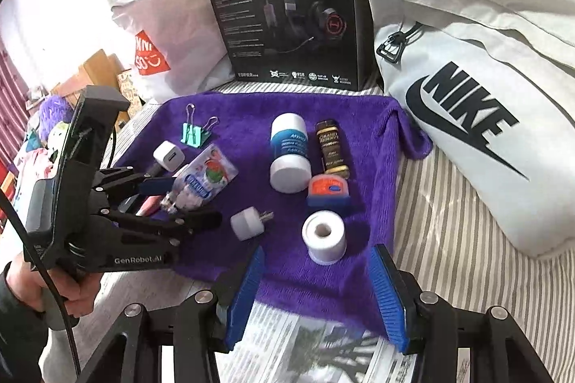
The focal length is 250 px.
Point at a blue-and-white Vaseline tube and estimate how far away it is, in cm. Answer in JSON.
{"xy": [289, 142], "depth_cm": 22.0}
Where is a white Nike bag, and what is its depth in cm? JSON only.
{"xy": [514, 70], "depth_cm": 12.6}
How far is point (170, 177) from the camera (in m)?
0.225
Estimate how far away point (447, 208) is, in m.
0.205
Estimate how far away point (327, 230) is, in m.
0.176
